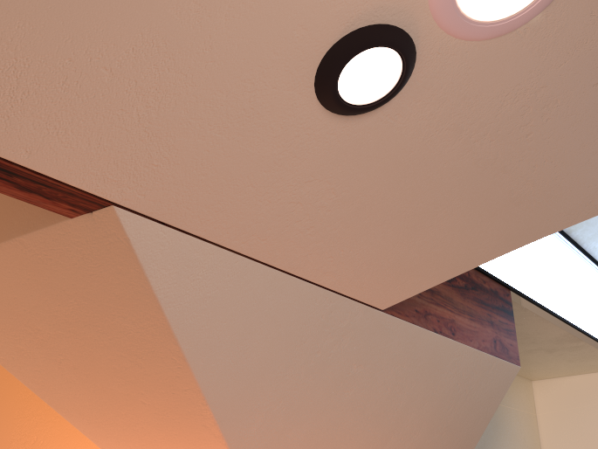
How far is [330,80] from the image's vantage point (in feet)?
5.29

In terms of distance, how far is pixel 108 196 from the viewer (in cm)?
160

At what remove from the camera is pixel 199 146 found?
1.61 metres

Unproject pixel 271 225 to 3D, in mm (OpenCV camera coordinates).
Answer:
(-65, 4, 1887)

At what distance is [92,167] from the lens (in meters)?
1.53

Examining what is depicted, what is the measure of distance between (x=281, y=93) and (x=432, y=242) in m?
0.85

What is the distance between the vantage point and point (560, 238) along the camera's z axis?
4534 millimetres

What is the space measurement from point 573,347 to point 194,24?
3.89 meters

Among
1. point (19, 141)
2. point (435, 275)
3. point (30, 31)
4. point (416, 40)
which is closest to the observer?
point (30, 31)

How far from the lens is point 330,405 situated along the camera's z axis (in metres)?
2.43

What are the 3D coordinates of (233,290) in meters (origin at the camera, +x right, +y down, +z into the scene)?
(-0.16, 0.17, 1.94)

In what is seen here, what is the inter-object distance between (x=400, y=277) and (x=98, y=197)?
1.04 m

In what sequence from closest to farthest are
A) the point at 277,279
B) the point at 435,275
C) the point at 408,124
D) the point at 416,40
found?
the point at 416,40
the point at 408,124
the point at 277,279
the point at 435,275

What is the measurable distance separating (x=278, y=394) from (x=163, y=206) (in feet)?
2.60

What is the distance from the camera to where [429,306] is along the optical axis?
107 inches

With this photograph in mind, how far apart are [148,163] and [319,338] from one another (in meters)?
0.89

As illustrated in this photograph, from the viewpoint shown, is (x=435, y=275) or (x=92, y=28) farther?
(x=435, y=275)

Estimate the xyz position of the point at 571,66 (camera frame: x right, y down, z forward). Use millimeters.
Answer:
(684, -396, 1926)

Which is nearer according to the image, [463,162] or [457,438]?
[463,162]

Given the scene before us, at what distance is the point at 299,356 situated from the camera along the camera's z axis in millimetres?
2223

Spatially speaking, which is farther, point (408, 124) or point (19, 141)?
point (408, 124)

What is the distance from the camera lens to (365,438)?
8.72 feet

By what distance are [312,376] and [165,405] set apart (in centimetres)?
45
